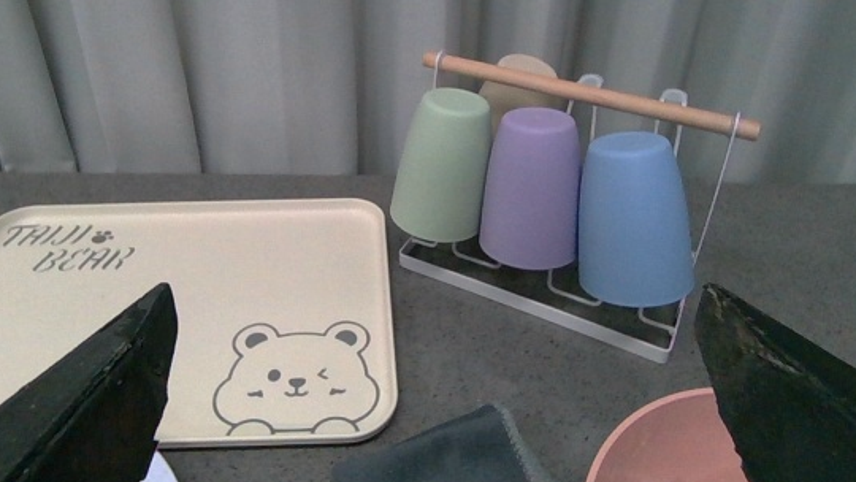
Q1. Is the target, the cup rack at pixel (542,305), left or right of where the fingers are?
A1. right

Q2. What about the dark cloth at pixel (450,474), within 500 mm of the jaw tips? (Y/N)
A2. Y

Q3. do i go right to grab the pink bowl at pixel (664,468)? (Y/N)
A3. Y

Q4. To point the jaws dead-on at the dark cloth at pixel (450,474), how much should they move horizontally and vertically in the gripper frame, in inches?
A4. right 1.5 in / down 11.1 in

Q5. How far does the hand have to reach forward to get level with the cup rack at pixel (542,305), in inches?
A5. ~11.8 in

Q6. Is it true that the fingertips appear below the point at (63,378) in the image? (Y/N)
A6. N

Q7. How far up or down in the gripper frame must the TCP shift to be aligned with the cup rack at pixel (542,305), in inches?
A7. down 11.2 in

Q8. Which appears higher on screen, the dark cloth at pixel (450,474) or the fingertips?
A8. the fingertips

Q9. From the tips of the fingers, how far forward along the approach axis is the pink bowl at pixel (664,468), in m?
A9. ~0.127 m

